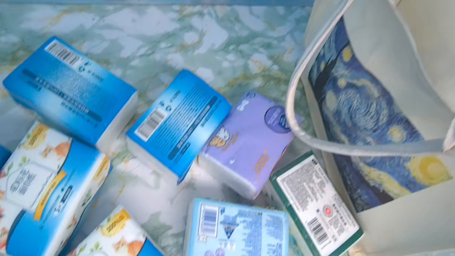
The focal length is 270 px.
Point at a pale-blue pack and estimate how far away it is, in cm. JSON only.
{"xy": [237, 246], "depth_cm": 34.4}
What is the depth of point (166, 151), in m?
0.349
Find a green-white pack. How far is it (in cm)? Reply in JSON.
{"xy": [315, 208], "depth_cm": 39.1}
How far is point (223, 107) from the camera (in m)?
0.395
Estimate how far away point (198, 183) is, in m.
0.414
